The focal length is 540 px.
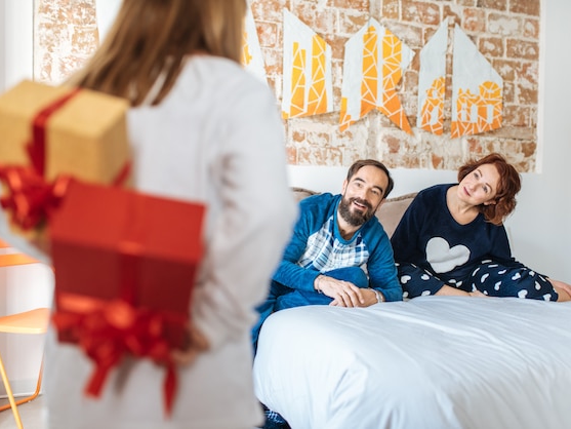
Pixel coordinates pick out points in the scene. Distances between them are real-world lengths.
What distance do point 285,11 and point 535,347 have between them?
2.01 meters

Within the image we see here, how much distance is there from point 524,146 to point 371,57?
1.14 meters

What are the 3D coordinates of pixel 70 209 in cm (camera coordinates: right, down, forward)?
(-23, 0, 58)

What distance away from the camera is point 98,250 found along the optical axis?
583 mm

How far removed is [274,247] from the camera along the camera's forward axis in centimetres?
69

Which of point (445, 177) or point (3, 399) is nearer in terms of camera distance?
point (3, 399)

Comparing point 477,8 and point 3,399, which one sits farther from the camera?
point 477,8

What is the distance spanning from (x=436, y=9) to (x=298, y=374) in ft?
7.69

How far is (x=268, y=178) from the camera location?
2.21 feet

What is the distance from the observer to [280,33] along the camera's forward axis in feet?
9.05

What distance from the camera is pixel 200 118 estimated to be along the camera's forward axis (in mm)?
705

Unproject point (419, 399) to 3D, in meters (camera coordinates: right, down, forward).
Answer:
(0.33, 0.45, 1.30)

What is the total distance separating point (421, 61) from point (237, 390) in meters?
2.67

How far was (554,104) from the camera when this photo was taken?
10.9 feet

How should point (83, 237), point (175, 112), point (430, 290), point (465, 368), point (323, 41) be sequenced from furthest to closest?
1. point (323, 41)
2. point (430, 290)
3. point (465, 368)
4. point (175, 112)
5. point (83, 237)

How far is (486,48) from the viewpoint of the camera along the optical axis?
10.4ft

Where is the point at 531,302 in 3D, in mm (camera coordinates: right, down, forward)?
(989, 352, 2153)

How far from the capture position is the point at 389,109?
9.71 ft

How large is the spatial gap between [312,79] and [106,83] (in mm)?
2165

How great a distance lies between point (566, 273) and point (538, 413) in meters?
2.27

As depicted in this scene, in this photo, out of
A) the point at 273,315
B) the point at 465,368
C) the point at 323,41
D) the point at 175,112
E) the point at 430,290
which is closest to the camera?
the point at 175,112

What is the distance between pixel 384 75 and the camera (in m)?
2.94

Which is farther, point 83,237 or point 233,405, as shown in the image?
point 233,405
